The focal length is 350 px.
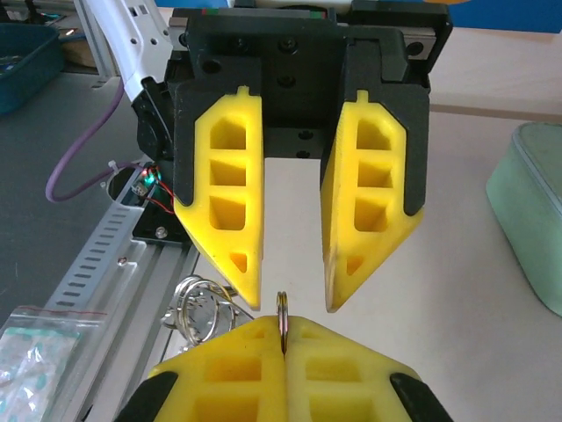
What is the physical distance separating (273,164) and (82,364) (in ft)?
1.074

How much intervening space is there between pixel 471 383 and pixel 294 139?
0.279 m

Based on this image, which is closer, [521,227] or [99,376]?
[99,376]

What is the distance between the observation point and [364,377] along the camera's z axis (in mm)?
64

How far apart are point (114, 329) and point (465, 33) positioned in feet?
2.171

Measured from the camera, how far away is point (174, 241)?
1.258 feet

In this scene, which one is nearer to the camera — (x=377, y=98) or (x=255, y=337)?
(x=255, y=337)

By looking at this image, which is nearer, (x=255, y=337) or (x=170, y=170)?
(x=255, y=337)

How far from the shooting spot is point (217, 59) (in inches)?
4.43

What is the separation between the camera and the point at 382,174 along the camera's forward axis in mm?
107

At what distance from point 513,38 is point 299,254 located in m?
0.523

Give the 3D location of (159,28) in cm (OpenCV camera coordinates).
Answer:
(-11.7, -17.8, 33.5)

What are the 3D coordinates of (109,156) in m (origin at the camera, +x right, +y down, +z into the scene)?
(-0.248, -0.080, 0.502)

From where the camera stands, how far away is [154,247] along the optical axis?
1.277 ft

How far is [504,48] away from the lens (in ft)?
1.892

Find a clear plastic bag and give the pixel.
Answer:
[35,352]

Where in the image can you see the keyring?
[283,309]

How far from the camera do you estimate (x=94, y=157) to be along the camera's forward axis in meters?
0.497

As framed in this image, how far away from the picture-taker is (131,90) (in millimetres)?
340
